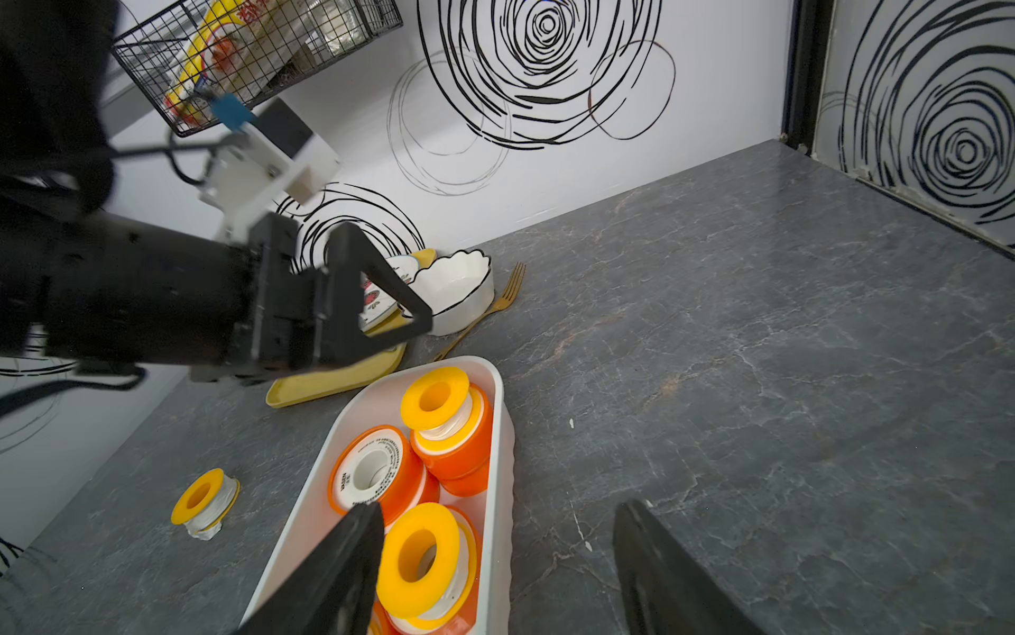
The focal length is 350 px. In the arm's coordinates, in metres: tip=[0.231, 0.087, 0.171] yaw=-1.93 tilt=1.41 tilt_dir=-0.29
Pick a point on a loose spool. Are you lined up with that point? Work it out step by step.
Loose spool: at (204, 501)
Where the gripper would land if it went straight down: below the picture
Offset right in the picture ≈ -0.396 m
Offset up in the picture ≈ 0.143 m
Picture right, in the arm's axes = (cos(yaw), sin(yaw)) = (cos(-1.93), sin(-1.93)) = (-0.352, -0.936)
Picture up, in the arm's axes = (-sin(yaw), cos(yaw)) = (0.936, -0.352)
Move = offset right × picture right + offset up × picture up = -0.396 × (-0.352, -0.936) + 0.143 × (0.936, -0.352) = (0.273, 0.320) m
Target = tip + move = (0.231, 0.087) + (0.273, 0.320) = (0.504, 0.407) m
Length of the move = √(0.273² + 0.320²) = 0.421 m
Lined up (within 0.02 m)? 0.421 ≥ 0.02, so no
